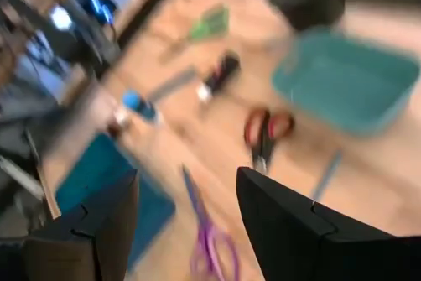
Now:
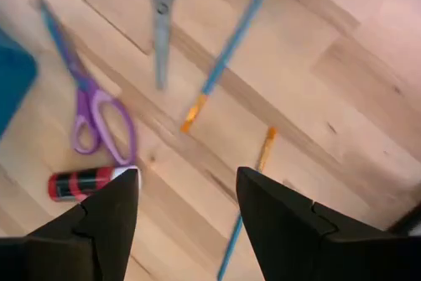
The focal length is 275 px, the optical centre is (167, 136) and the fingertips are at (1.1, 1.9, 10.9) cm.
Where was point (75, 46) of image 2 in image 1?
[200, 195]
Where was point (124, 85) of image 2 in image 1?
[233, 226]
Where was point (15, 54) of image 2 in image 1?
[164, 199]
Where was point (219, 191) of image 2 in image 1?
out of view
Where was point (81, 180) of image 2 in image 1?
out of view
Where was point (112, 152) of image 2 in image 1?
[220, 277]
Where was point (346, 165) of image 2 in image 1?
out of view
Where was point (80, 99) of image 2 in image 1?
[200, 232]
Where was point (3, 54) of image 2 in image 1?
[157, 200]
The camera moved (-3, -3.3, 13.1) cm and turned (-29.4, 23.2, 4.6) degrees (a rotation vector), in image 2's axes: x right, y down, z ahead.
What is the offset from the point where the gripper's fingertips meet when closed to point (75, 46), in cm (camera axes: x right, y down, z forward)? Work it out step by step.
In image 1: (200, 195)
Lens distortion: small
Corrected for the turn = (200, 195) rotated by (29.4, -23.2, -4.6) degrees = (82, 50)
Disparity in x = 82 - 75 = 7 px, too small to triangulate
Estimated depth ~ 30.0 cm
Right of the camera = (x - centre x) * depth / focal length = (75 - 167) * 30.0 / 275 = -10.0 cm
Down from the camera = (y - centre y) * depth / focal length = (46 - 136) * 30.0 / 275 = -9.8 cm
Offset = (right, down, depth) - fingertips = (-10.0, -9.8, 30.0) - (1.1, 1.9, 10.9) = (-11.1, -11.7, 19.1) cm
If I closed now, would that point be between the fingertips? no
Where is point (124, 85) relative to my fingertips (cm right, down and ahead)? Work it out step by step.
In image 1: (233, 226)
Lens distortion: small
Corrected for the turn = (233, 226) rotated by (29.4, -23.2, -4.6) degrees = (118, 78)
Disparity in y = 78 - 85 = -7 px, too small to triangulate
Estimated depth ~ 29.2 cm
Right of the camera = (x - centre x) * depth / focal length = (124 - 167) * 29.2 / 275 = -4.6 cm
Down from the camera = (y - centre y) * depth / focal length = (85 - 136) * 29.2 / 275 = -5.4 cm
Offset = (right, down, depth) - fingertips = (-4.6, -5.4, 29.2) - (1.1, 1.9, 10.9) = (-5.7, -7.3, 18.3) cm
If I closed now, would that point be between the fingertips? no
